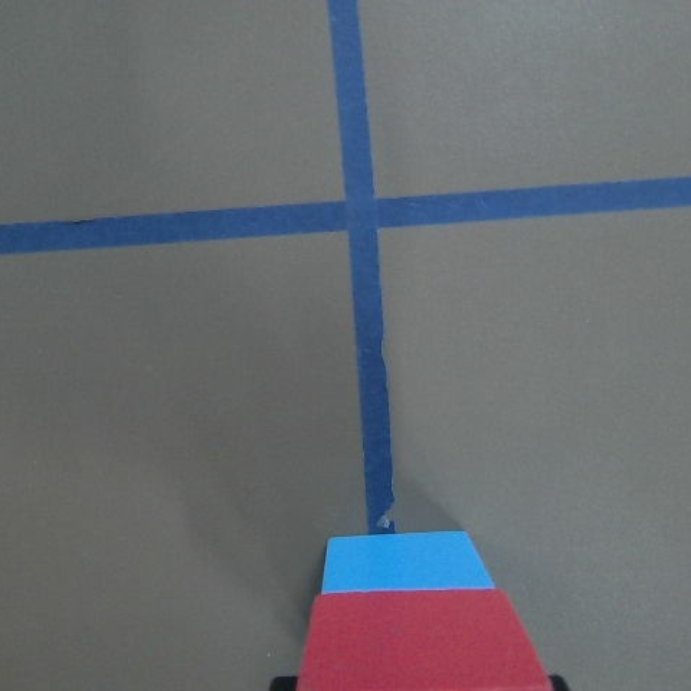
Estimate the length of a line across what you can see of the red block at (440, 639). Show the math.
True size ≈ 4.9 cm
Endpoints: (308, 639), (529, 639)
Apparent size = 529 - 308 = 221 px
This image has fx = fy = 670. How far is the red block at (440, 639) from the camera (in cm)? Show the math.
Distance = focal length · true size / apparent size = 670 · 4.9 / 221 = 14.9 cm
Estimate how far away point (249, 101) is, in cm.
22.3
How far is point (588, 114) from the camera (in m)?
0.225
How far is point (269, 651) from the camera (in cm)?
23.3
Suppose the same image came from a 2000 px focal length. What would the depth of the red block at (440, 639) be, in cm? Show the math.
Distance = focal length · true size / apparent size = 2000 · 4.9 / 221 = 44.3 cm
